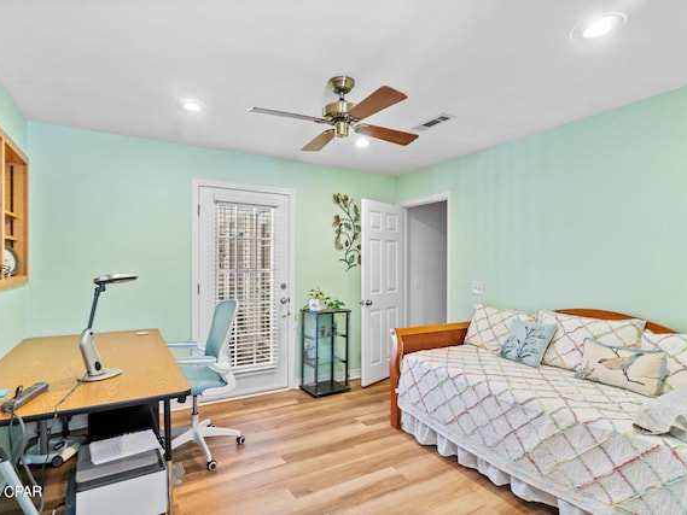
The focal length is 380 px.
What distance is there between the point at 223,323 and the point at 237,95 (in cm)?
155

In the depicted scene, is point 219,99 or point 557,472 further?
point 219,99

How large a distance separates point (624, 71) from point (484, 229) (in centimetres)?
166

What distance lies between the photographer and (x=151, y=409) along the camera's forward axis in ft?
7.77

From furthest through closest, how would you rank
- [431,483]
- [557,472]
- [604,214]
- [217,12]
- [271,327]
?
[271,327], [604,214], [431,483], [557,472], [217,12]

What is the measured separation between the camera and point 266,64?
2.05 meters

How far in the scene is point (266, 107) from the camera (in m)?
2.62

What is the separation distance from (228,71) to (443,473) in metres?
2.72

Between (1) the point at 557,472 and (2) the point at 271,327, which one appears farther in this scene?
(2) the point at 271,327

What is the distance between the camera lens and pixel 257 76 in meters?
2.18

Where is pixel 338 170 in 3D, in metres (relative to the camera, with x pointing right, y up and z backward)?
(-0.05, 0.97, -4.28)

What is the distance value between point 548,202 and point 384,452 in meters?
2.28

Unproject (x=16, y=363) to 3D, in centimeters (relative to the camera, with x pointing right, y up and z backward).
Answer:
(-182, -59, -213)

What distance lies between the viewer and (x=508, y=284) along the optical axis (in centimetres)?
336

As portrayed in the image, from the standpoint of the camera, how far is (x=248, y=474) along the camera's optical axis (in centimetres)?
238

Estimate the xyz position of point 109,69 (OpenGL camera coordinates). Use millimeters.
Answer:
(-1291, 1039, -2109)

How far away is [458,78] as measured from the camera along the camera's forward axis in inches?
87.3

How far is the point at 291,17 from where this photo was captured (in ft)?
5.45

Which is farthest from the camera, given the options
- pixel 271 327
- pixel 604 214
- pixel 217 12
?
pixel 271 327

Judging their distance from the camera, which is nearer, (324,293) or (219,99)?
(219,99)

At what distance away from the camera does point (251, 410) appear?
3.39 metres

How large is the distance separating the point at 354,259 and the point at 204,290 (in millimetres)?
1672

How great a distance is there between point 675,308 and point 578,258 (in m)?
0.65
